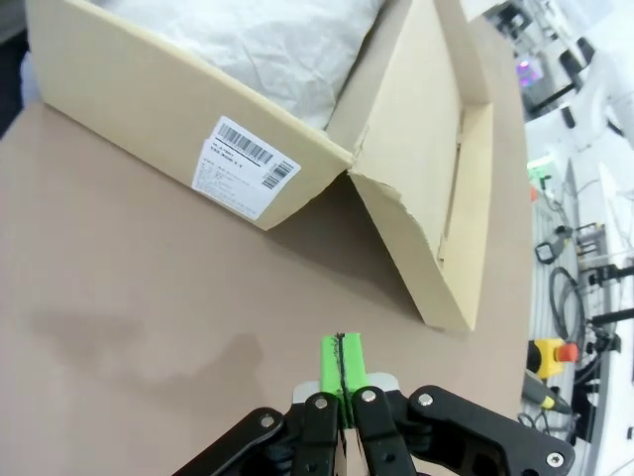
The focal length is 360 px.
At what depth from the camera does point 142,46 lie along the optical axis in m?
0.130

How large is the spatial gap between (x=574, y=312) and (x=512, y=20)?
2.734 metres

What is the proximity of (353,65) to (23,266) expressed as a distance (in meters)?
0.313

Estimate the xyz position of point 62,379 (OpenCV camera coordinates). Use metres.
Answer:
(-0.164, 0.076, 0.174)

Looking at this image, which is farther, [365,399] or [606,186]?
[606,186]

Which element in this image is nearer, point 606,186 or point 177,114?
point 177,114

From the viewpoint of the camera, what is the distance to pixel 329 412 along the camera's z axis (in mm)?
95

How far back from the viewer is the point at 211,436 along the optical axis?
0.215 metres

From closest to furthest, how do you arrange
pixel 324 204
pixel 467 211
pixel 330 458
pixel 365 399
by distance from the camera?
pixel 330 458 < pixel 365 399 < pixel 324 204 < pixel 467 211

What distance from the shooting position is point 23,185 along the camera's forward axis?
181 millimetres

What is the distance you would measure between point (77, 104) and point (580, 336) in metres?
1.076

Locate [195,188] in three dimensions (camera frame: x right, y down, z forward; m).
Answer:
(-0.092, -0.049, 0.241)

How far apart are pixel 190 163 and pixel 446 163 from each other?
10.66 inches

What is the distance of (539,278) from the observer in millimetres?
703

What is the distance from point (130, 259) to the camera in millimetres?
214

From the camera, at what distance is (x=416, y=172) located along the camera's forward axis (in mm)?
267

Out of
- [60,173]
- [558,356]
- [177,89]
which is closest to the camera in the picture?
[177,89]

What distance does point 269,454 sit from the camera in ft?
0.287

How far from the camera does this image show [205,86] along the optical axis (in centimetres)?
14.7

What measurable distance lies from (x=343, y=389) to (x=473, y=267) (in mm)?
272

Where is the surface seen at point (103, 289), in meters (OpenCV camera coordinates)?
(-0.143, 0.020, 0.201)

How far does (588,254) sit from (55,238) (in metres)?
1.197

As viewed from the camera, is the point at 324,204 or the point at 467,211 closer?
the point at 324,204
